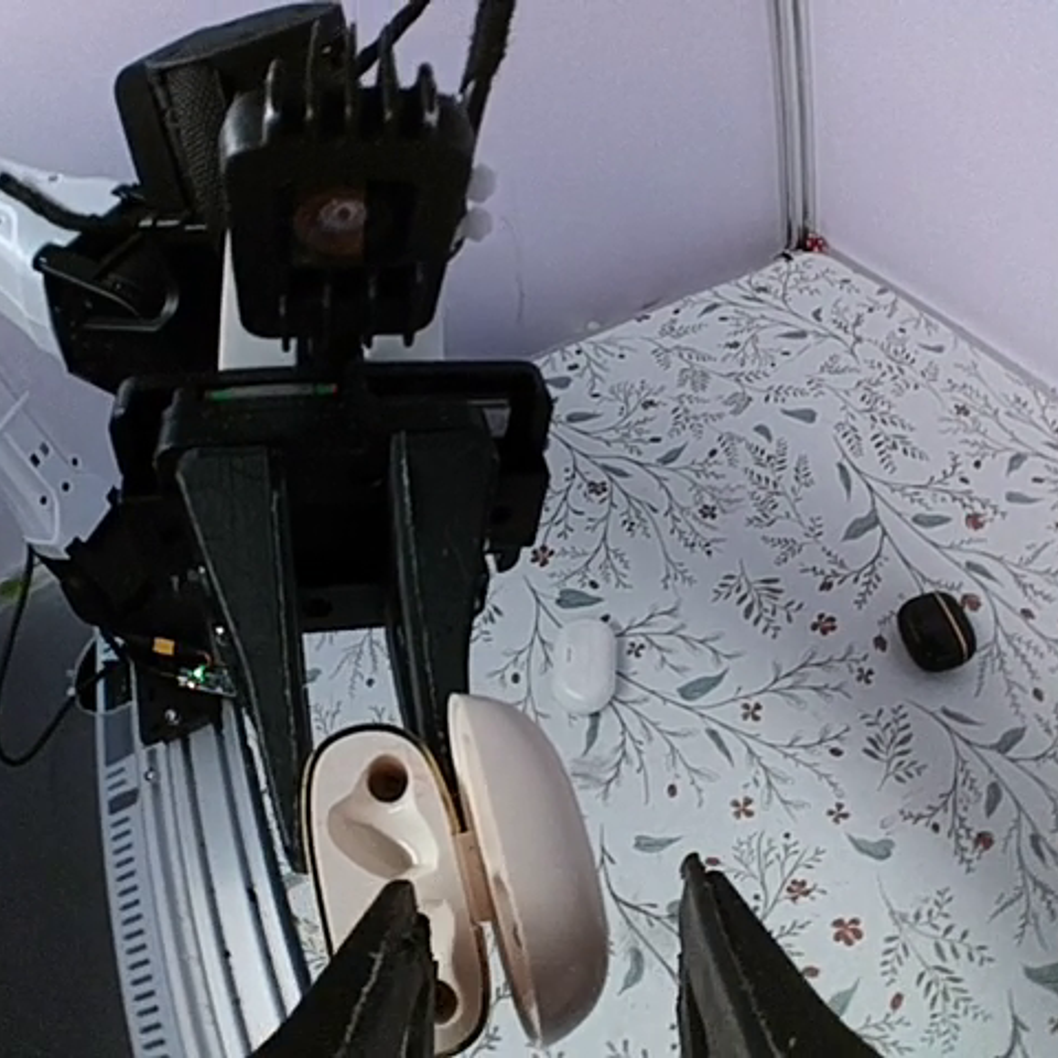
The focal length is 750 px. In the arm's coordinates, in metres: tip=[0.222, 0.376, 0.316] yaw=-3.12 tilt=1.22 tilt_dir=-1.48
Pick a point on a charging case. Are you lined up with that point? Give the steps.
Charging case: pixel (512, 865)
Going straight down, the gripper lands at: (553, 909)
Error right in the image ≈ -0.004 m
Error up in the image ≈ 0.004 m
Image right, in the arm's axes = (cos(yaw), sin(yaw)) = (cos(-3.12), sin(-3.12)) = (-1.000, -0.022)
Image up, in the arm's axes = (-sin(yaw), cos(yaw)) = (0.022, -1.000)
Move = error right · image right + error up · image up = -0.004 · (-1.000, -0.022) + 0.004 · (0.022, -1.000) = (0.004, -0.004) m
New position = tip + move = (0.222, 0.376) + (0.004, -0.004) = (0.226, 0.372) m
Distance to move = √(0.004² + (-0.004)²) = 0.006 m
Lined up (within 0.02 m)? 0.006 < 0.02, so yes
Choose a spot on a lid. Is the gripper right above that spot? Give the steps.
Lid: pixel (519, 794)
Going straight down, the gripper lands at: (553, 909)
Error right in the image ≈ -0.003 m
Error up in the image ≈ 0.015 m
Image right, in the arm's axes = (cos(yaw), sin(yaw)) = (cos(-3.12), sin(-3.12)) = (-1.000, -0.022)
Image up, in the arm's axes = (-sin(yaw), cos(yaw)) = (0.022, -1.000)
Move = error right · image right + error up · image up = -0.003 · (-1.000, -0.022) + 0.015 · (0.022, -1.000) = (0.003, -0.015) m
New position = tip + move = (0.222, 0.376) + (0.003, -0.015) = (0.225, 0.361) m
Distance to move = √(0.003² + (-0.015)²) = 0.015 m
Lined up (within 0.02 m)? 0.015 < 0.02, so yes
